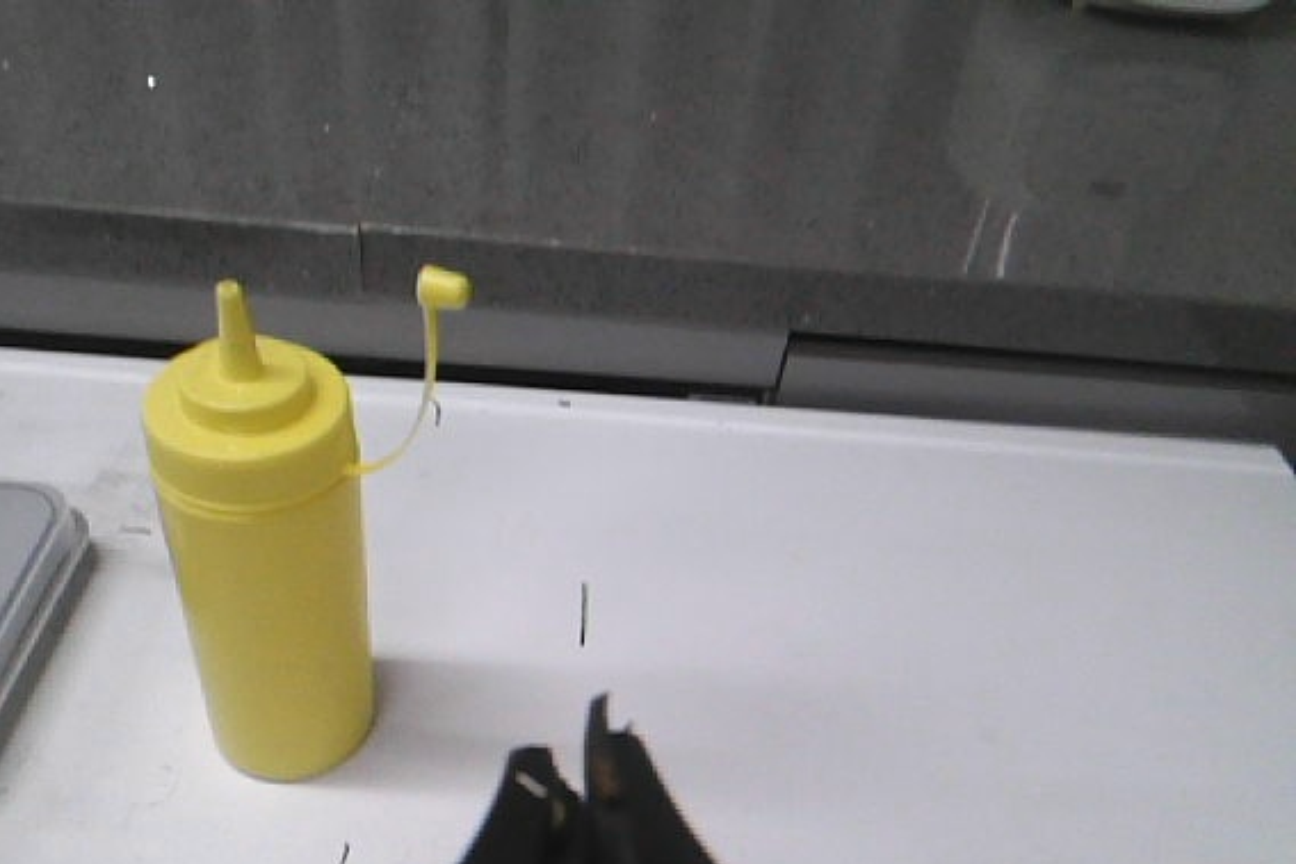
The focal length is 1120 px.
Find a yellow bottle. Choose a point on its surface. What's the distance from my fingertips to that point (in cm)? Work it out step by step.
Where the fingertips would meet: pixel (588, 828), depth ~ 11.7 cm
Yellow bottle: pixel (249, 411), depth ~ 31.8 cm
Ahead = object depth - fingertip depth = 31.8 - 11.7 = 20.1 cm
Right of the fingertips ~ -9.0 cm
Down from the fingertips ~ -6.3 cm
Total distance = sqrt(ahead**2 + right**2 + down**2) = sqrt(20.1**2 + (-9.0)**2 + (-6.3)**2) = 22.9 cm
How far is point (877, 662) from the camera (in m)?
0.49
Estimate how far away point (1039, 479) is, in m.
0.59
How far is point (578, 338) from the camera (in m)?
0.61
